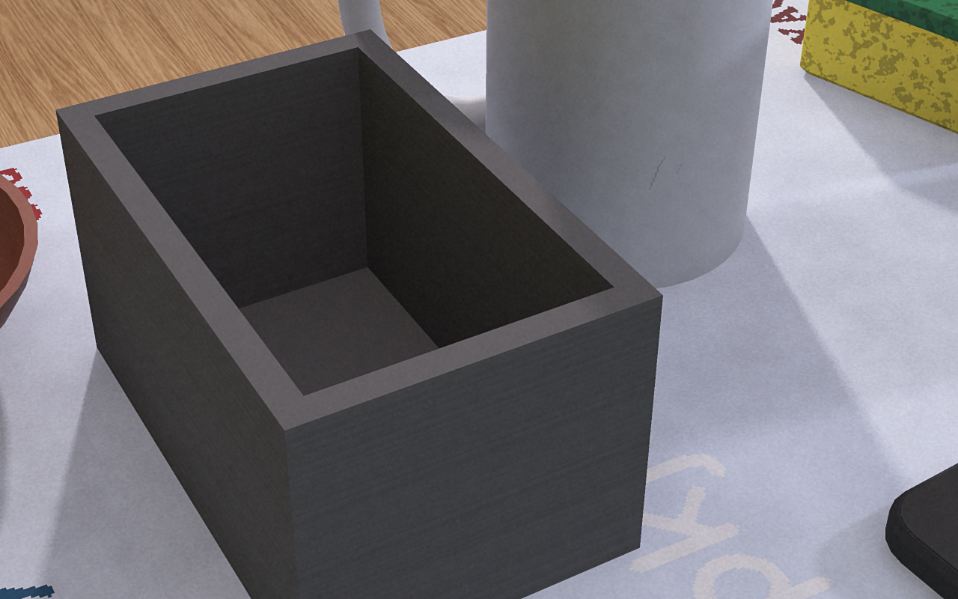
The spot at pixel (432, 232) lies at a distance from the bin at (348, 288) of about 0.04 m.
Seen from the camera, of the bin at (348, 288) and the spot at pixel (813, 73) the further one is the spot at pixel (813, 73).
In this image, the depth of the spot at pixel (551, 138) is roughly 0.37 m.
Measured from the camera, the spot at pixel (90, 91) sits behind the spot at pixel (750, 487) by 1.98 m.
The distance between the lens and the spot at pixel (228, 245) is 0.37 m.
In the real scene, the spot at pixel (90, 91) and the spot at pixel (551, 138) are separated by 2.05 m, point to point.
